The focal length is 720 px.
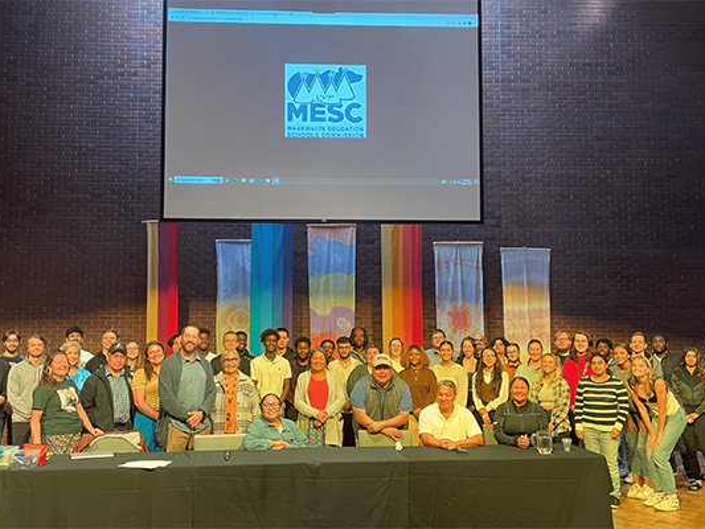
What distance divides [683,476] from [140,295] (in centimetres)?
672

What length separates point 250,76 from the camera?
859 cm

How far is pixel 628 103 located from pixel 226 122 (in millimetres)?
5617

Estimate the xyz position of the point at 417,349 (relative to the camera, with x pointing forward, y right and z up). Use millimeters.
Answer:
(6789, 612, -806)

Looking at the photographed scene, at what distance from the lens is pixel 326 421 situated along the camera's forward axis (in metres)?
6.08

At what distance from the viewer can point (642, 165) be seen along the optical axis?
1008 centimetres

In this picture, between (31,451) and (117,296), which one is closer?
(31,451)

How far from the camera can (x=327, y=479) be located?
14.3ft

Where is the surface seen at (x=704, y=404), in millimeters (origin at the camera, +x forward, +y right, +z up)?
(6811, 3325, -1319)

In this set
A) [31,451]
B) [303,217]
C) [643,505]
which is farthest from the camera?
[303,217]

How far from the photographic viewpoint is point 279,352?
7413 mm

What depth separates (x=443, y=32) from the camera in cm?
866

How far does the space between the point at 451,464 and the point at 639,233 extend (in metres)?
6.69

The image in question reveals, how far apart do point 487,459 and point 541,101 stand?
6744mm

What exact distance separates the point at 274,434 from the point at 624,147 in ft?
23.7

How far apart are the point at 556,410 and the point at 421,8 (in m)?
5.02

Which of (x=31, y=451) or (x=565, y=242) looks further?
(x=565, y=242)

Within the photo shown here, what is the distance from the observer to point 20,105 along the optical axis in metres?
9.38

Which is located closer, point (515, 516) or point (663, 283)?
point (515, 516)

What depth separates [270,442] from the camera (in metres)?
4.95

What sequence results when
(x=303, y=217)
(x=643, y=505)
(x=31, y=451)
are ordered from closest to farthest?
1. (x=31, y=451)
2. (x=643, y=505)
3. (x=303, y=217)

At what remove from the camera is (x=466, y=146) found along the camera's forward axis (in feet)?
28.6

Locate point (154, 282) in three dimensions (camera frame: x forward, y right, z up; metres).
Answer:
(9.28, -2.57, -0.23)
